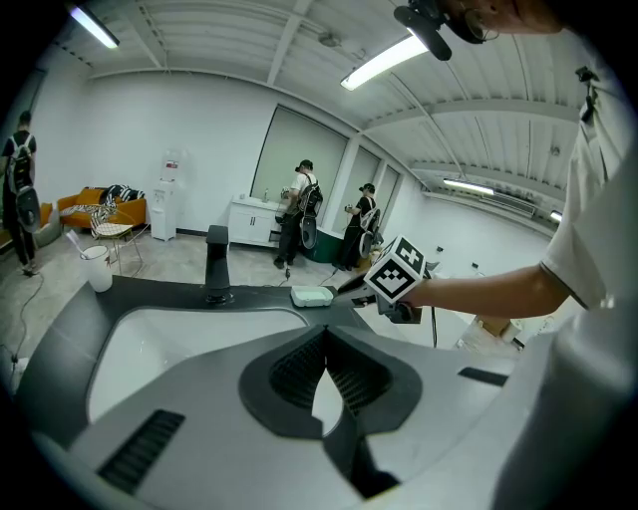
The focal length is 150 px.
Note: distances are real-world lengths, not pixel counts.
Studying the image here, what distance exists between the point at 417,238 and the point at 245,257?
15.720 ft

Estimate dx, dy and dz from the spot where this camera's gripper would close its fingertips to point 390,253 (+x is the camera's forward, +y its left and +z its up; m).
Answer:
(0.094, -0.089, 0.053)

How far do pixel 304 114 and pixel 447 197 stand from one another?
407.1 cm

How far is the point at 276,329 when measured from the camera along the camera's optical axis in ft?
1.15

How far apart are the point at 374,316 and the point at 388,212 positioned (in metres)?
3.12

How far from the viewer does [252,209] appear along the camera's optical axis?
202.9 cm

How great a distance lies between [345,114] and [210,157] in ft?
8.00

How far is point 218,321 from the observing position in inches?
11.71

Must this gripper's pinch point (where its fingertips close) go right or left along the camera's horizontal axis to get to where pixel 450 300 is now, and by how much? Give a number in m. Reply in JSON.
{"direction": "right", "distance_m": 0.207}

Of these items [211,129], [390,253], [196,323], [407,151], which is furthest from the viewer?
[407,151]

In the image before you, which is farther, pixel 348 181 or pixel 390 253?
pixel 348 181

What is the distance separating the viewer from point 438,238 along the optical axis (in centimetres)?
378.4

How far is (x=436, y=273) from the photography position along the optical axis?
3452 mm

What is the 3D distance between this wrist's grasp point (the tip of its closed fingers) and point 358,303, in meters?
0.20

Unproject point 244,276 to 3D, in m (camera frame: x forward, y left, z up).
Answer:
(1.675, 0.927, -0.278)

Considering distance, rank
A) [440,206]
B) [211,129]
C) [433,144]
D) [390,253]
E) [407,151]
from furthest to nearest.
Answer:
1. [440,206]
2. [407,151]
3. [433,144]
4. [211,129]
5. [390,253]

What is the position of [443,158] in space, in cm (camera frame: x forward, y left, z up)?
(234.7, -255.8, 200.4)

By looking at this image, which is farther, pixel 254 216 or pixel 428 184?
pixel 428 184

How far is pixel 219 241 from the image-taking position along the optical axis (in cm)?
24.5

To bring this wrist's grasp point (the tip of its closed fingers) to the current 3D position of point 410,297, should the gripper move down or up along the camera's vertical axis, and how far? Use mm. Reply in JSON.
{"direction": "down", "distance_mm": 29}

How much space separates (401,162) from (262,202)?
130.03 inches

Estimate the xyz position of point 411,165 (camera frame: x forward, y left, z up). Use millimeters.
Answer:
(3156, -2250, 2217)

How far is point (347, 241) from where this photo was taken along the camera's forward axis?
2.63 m

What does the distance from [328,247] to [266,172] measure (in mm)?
1756

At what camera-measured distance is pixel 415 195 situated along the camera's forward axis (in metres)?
3.96

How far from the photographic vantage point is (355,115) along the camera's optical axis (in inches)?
86.59

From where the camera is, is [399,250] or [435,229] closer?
[399,250]
